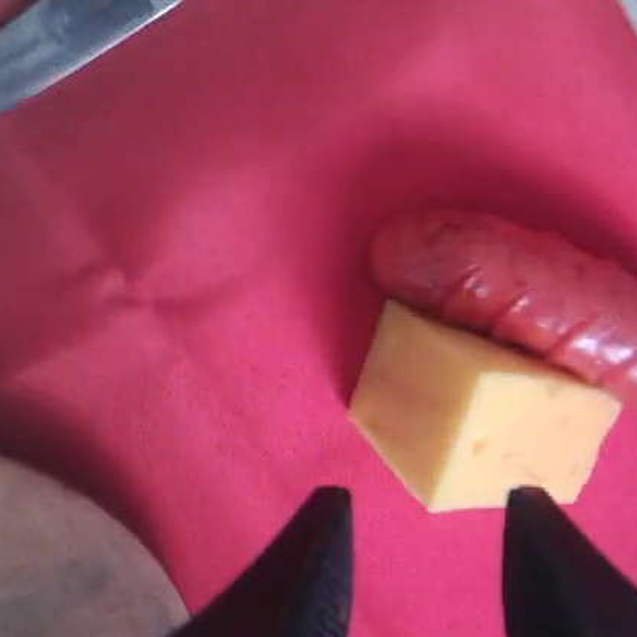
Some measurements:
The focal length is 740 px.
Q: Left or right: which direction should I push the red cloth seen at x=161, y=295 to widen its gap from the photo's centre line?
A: left
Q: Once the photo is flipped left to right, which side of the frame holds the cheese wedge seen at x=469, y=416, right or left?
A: left
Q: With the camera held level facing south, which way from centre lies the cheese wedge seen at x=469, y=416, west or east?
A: west
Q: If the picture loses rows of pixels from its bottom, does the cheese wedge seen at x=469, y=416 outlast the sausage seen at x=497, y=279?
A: no
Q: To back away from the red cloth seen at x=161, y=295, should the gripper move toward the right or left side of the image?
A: right
